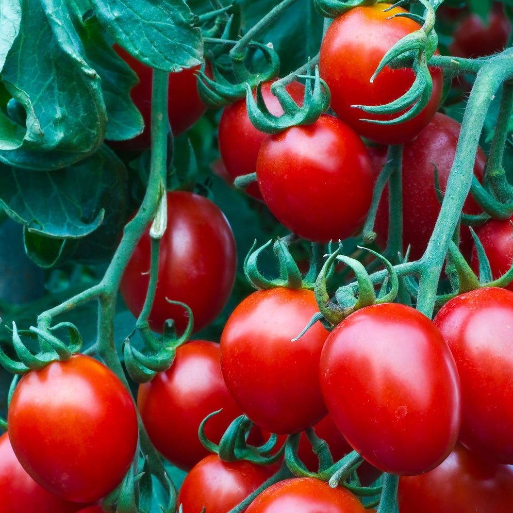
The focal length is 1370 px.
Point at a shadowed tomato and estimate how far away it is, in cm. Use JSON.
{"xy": [74, 427], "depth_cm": 37.4}
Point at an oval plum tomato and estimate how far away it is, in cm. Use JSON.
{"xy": [506, 374], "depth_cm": 32.8}
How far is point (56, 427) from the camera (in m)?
0.374
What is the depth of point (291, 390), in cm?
34.7
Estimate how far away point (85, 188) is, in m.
0.442
